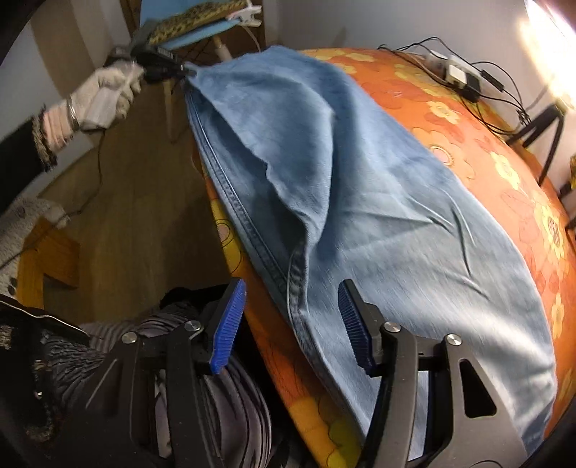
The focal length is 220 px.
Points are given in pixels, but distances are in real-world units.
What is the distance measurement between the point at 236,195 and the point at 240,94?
0.178 m

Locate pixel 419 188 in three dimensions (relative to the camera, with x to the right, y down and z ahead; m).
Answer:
(0.116, -0.034, 0.172)

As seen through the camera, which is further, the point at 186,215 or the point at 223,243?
the point at 186,215

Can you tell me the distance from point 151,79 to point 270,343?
45.3 centimetres

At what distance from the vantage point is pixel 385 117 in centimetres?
23.1

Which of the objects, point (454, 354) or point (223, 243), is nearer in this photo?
point (454, 354)

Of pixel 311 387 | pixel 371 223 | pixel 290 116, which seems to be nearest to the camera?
pixel 311 387

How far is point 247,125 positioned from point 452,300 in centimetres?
26.4

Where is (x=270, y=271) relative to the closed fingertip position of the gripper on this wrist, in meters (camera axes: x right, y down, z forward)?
(-0.015, -0.005, 0.024)

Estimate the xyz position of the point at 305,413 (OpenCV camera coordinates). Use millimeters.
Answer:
(11, 126, 111)

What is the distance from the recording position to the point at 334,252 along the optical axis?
157mm

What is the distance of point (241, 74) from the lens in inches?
11.68

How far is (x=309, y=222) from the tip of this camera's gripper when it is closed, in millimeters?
46

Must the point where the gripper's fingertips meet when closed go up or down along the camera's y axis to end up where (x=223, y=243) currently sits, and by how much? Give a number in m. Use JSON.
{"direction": "up", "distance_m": 0.024}

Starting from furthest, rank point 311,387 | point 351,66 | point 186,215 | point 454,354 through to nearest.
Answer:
point 186,215 → point 351,66 → point 311,387 → point 454,354

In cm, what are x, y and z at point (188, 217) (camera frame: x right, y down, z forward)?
(-31.8, -3.2, 65.5)

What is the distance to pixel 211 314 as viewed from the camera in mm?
85

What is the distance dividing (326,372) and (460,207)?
17.8 cm

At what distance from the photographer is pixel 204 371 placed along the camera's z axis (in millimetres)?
61

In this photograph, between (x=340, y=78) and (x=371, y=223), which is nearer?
(x=371, y=223)

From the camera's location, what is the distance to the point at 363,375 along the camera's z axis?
118 millimetres

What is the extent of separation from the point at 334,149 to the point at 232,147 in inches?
4.03

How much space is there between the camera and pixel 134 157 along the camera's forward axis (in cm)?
80.6

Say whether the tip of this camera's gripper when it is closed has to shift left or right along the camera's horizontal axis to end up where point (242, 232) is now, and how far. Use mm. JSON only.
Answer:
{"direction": "left", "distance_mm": 37}

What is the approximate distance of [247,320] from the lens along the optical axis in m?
0.143

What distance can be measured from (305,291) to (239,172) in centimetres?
12.2

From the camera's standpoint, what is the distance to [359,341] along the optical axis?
0.255 ft
